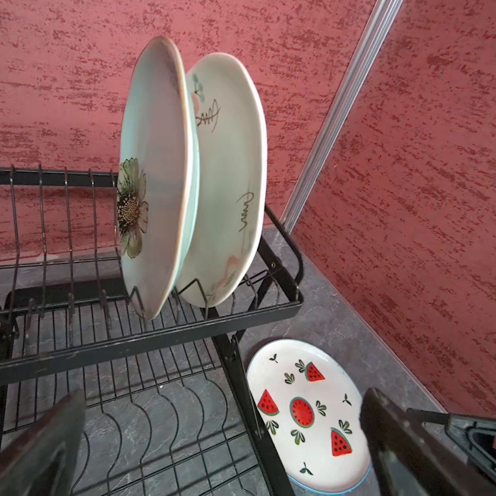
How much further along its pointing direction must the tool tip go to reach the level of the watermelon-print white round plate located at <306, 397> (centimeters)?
Looks like 23.5 cm.
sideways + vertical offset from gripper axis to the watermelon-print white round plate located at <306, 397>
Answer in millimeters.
You'd move 138 mm to the right and 312 mm down.
